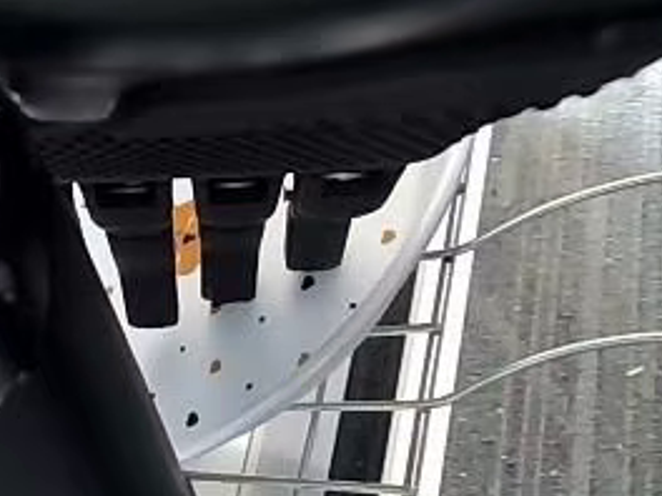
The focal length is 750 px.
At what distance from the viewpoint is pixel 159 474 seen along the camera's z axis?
72 millimetres

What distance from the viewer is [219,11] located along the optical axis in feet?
0.167

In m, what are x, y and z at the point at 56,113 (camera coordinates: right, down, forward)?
(-0.021, -0.011, 0.058)

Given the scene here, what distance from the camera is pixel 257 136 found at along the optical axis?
0.223ft

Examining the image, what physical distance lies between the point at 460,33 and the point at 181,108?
2.0 centimetres

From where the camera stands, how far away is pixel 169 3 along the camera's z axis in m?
0.050

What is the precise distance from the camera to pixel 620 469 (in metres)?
0.618

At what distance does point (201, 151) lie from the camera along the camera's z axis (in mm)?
69

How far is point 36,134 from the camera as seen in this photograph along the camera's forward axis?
0.062m

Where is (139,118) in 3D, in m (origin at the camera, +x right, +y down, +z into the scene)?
(-0.015, -0.010, 0.062)

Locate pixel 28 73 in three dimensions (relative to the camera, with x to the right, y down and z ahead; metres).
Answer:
(-0.022, -0.013, 0.055)

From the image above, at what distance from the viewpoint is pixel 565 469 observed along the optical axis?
63.0cm

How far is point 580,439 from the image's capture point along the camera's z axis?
641mm
